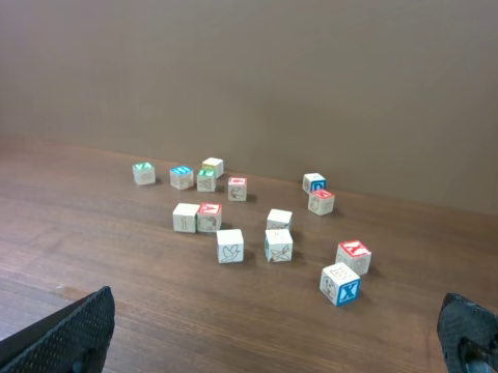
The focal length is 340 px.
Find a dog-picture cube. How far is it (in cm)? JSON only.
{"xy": [355, 255], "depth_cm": 39.2}
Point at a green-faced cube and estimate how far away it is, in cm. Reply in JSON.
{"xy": [142, 169], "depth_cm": 58.3}
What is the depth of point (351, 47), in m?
0.537
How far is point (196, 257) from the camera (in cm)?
41.9
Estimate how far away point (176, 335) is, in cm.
31.0
